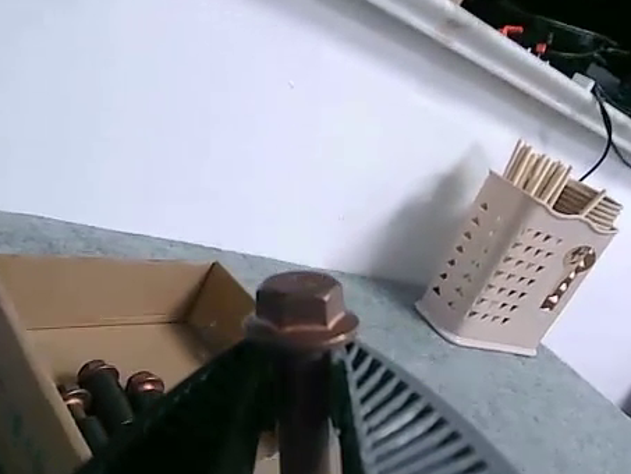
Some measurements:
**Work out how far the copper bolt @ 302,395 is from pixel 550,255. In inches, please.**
approx 22.1 inches

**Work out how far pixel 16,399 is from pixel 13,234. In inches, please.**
approx 8.2 inches

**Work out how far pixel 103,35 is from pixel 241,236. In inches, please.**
approx 8.4 inches

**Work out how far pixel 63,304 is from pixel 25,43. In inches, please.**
approx 7.0 inches

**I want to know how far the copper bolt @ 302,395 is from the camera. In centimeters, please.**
I'd say 12.0 centimeters.

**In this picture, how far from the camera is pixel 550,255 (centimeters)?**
It's roughly 62.7 centimeters from the lens.

